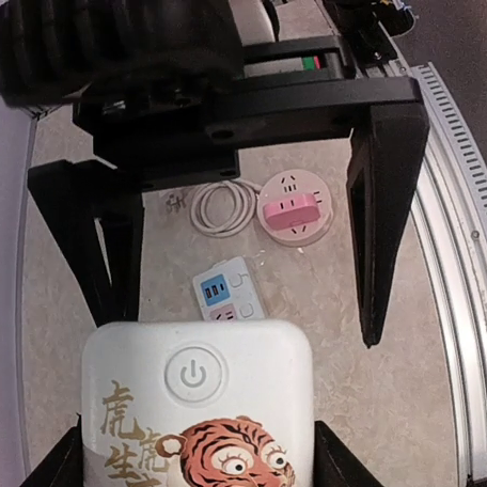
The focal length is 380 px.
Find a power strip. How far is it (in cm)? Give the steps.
Pixel: (224, 288)
Edges: (200, 304), (255, 286)
Span in pixels = √((255 - 200)² + (304 - 286)²) = 58 px
Actual span ≈ 7.7 cm
Distance from the camera = focal length · actual span / span in pixels = 380 · 7.7 / 58 = 50.4 cm
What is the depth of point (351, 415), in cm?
40.0
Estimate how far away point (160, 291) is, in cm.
56.8
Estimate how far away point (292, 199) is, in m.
0.416
